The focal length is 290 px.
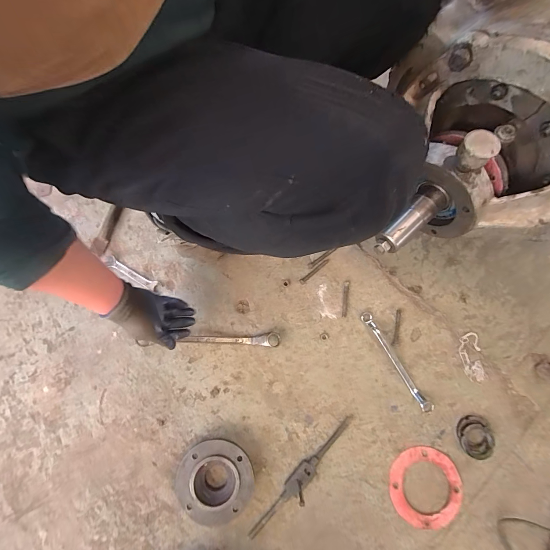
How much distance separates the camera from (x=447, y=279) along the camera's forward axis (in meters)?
0.71

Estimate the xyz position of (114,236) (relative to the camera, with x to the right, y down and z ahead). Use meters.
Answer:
(-0.396, -0.095, 0.717)

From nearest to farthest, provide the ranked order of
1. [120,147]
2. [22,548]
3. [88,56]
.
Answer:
[88,56]
[120,147]
[22,548]

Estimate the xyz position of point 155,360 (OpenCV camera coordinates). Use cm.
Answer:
(-27.4, 19.7, 66.4)

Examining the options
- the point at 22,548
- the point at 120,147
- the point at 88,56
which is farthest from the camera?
the point at 22,548

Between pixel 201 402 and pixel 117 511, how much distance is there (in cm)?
26.2

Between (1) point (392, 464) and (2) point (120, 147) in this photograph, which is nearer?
(2) point (120, 147)

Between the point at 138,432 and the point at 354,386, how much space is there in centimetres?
48.7

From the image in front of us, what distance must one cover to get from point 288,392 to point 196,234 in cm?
40.8

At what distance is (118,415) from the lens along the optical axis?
0.63m

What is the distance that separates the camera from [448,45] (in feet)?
1.41

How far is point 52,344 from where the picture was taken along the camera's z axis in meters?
0.66

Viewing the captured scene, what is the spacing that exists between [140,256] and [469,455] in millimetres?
870

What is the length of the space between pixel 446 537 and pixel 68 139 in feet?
3.10

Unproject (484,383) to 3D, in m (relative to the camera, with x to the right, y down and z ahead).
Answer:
(0.475, 0.246, 0.656)

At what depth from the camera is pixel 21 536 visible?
58.1cm

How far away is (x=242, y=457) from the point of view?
23.33 inches

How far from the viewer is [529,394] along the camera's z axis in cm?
65.5

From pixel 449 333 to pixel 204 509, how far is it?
0.65m

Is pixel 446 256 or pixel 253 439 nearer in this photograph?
pixel 253 439

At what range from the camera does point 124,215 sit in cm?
72.8

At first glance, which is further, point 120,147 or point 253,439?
point 253,439

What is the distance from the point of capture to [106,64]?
227 millimetres
